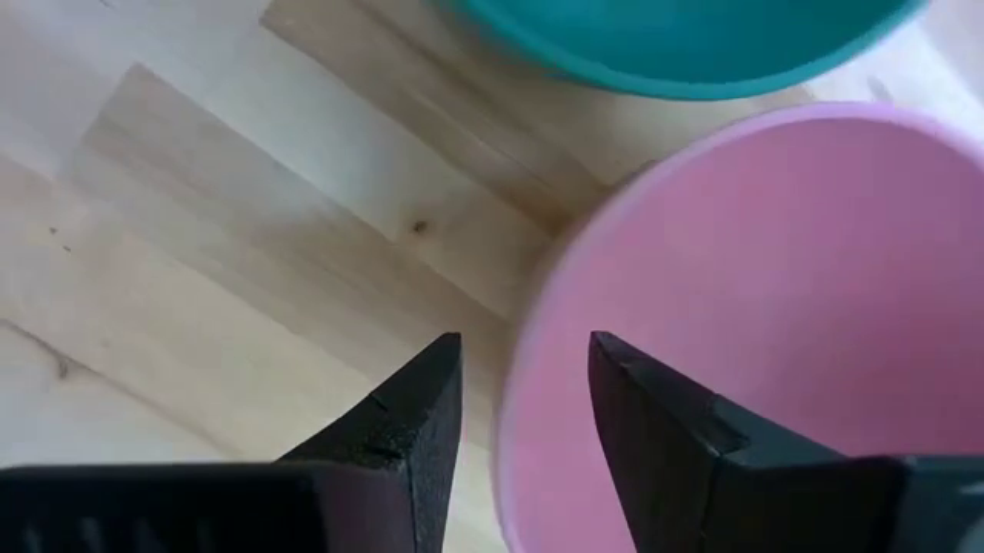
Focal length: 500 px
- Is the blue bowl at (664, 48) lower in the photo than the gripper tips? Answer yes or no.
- No.
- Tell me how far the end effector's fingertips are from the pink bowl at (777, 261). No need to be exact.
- Around 4 inches, I'd say.
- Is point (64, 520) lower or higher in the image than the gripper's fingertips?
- Point (64, 520) is lower in the image.
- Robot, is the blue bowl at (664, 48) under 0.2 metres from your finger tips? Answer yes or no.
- Yes.
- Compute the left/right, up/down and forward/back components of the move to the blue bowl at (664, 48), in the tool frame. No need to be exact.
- Shift 2 inches right, 3 inches up and 3 inches forward.
